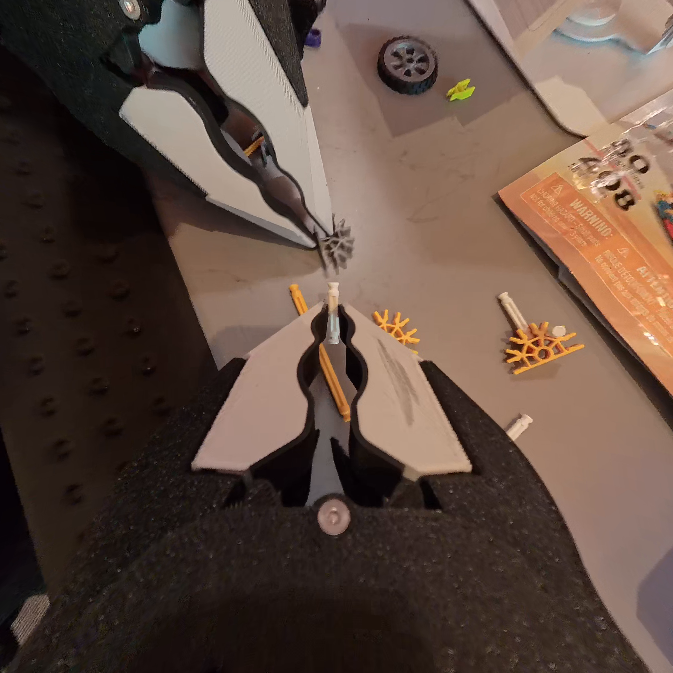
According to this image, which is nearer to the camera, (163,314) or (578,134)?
(163,314)

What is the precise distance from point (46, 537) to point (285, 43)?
0.745ft

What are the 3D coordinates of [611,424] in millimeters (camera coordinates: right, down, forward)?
(170, 54, 175)

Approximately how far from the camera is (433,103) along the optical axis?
0.211m

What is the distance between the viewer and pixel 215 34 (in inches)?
3.95

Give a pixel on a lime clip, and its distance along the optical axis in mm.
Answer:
(459, 90), 210 mm

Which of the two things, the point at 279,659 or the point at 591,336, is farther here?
the point at 591,336

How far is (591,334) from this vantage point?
7.29 inches

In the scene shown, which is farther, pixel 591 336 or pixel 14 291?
pixel 591 336

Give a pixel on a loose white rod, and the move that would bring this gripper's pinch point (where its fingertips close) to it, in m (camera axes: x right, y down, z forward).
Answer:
[519, 425], offset (0.106, 0.067, 0.013)

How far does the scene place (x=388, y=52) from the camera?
0.682ft

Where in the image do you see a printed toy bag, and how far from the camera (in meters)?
(600,233), 0.183 meters

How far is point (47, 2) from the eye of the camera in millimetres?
88

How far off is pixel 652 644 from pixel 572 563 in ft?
0.693

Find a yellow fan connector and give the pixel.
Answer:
(399, 329)

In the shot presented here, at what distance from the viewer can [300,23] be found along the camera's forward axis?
0.204 metres

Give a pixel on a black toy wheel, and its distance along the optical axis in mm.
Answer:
(408, 65), 208 mm

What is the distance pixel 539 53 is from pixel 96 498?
1.355 ft

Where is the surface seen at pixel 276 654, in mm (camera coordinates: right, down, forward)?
(-8, 42, 37)

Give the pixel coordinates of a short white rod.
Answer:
[333,313]

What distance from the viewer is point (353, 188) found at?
0.632 feet

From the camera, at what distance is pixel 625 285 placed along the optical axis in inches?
6.95

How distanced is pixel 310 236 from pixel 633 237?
0.211m
